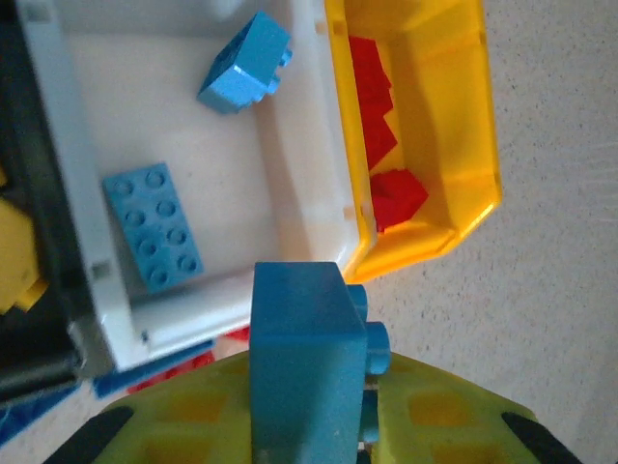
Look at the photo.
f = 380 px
[request] What's the additional depth of the point at <361, 150> compared with the point at <381, 447>?
[reply] Roughly 5.0 inches
[request] How far from the camera would you say the held brick is? If something is missing from the image, reply 'N/A'.
[reply] Roughly 2.5 inches
